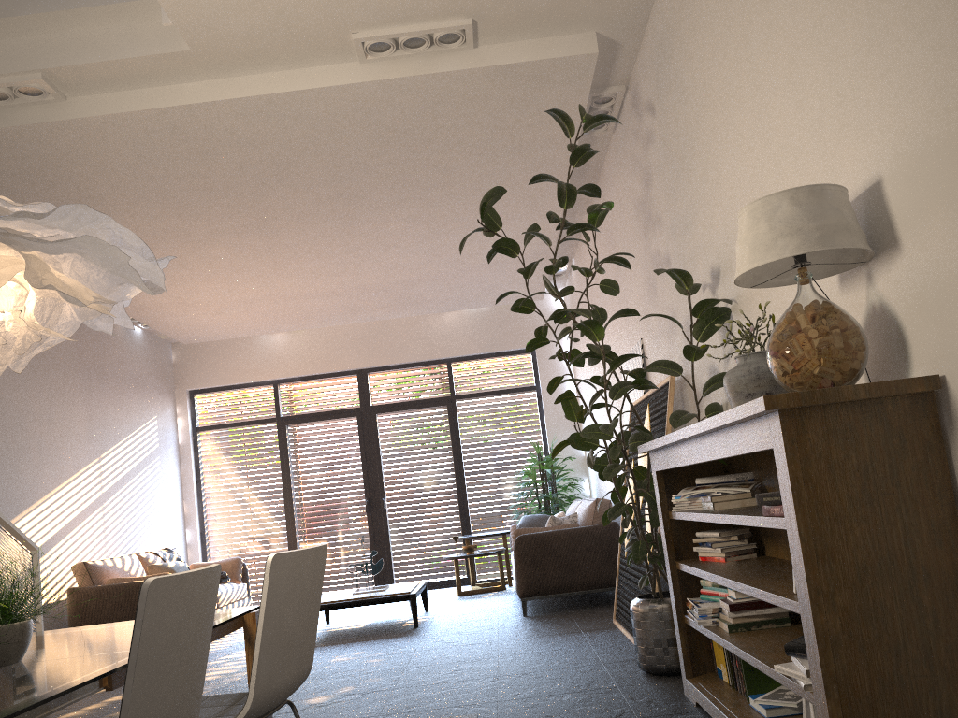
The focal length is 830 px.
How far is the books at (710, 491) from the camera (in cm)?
368.9
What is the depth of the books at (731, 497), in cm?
346.1
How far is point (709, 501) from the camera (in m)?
3.635
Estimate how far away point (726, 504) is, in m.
3.432
